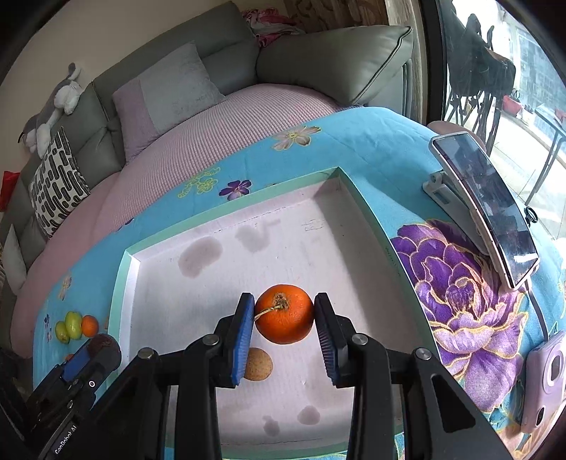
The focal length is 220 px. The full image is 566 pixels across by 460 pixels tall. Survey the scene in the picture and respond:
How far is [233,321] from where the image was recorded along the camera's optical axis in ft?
0.29

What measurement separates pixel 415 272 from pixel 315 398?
0.12m

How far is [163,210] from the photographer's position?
313 mm

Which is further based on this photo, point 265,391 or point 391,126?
point 391,126

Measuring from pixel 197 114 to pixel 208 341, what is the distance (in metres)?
0.72

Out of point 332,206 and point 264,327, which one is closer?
point 264,327

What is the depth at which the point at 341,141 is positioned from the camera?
0.921 ft

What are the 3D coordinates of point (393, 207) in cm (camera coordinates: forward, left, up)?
(19.4, -11.2, 3.6)

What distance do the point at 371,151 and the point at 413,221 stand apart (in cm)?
12.4

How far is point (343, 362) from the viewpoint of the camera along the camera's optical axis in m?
0.07

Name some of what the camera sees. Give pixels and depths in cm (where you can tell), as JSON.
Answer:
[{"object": "tan fruit", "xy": [258, 364], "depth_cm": 13.1}, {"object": "orange", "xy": [283, 314], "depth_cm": 10.6}, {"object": "tray floor", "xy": [212, 301], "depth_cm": 19.4}, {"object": "phone", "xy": [491, 209]}]

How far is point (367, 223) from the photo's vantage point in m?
0.18

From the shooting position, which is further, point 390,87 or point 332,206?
point 390,87

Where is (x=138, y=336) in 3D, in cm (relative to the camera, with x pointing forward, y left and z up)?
(19.2, 16.4, -10.7)

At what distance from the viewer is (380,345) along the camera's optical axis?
6.9 cm

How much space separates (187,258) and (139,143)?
0.61 m

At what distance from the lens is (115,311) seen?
0.19 meters

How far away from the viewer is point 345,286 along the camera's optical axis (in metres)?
0.17
